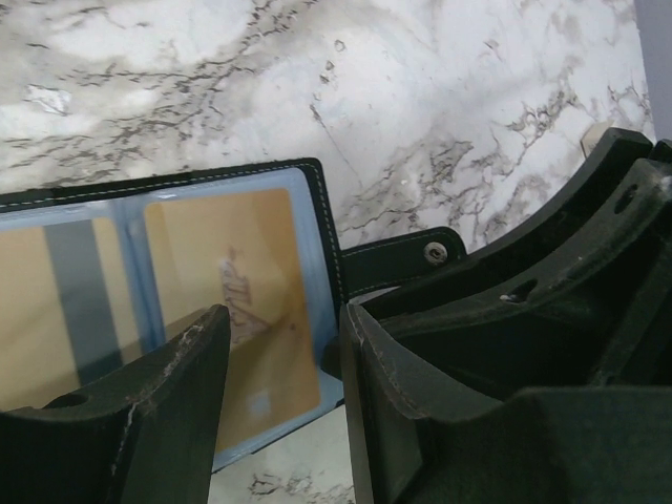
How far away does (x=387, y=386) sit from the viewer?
0.268ft

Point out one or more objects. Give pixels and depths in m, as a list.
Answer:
- holder (102, 306): 0.127 m
- table (437, 95): 0.243 m

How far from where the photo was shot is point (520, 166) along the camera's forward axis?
0.29 metres

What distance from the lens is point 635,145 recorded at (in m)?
0.14

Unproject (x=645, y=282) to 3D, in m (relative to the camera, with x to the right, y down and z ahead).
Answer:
(0.071, 0.007, 0.108)

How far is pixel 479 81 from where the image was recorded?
0.27 metres

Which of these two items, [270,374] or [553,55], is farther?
[553,55]

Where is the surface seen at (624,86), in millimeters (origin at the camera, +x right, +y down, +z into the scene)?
(249, -143, 407)

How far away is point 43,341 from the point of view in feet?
0.38

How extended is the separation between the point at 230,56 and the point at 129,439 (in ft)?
0.47

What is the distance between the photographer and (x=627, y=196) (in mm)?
113

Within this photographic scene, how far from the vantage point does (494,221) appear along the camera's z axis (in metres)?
0.27

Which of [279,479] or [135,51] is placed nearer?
[135,51]

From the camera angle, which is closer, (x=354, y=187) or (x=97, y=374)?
(x=97, y=374)

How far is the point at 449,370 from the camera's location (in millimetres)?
149

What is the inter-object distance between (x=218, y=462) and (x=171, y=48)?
141 mm

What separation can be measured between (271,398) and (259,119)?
0.342 ft

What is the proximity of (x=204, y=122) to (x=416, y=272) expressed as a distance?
0.11 metres
